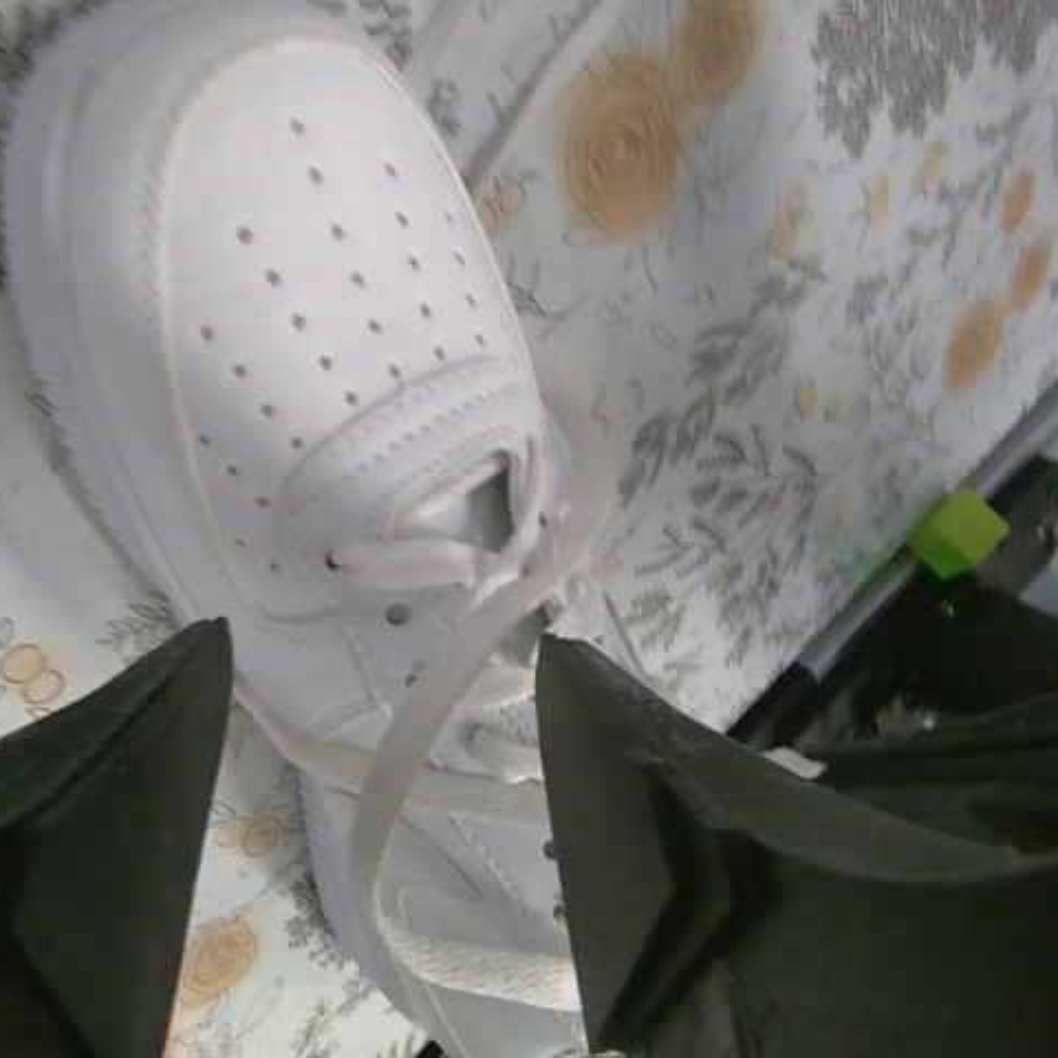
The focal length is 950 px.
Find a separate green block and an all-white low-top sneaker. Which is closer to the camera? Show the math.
Separate green block: pixel (962, 530), depth ≈ 40.0 cm
All-white low-top sneaker: pixel (344, 474), depth ≈ 16.3 cm
Compare the depths: 16.3 < 40.0
Closer to the camera: all-white low-top sneaker
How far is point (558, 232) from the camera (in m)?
0.248
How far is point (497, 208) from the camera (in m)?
0.235
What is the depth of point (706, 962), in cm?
6.4
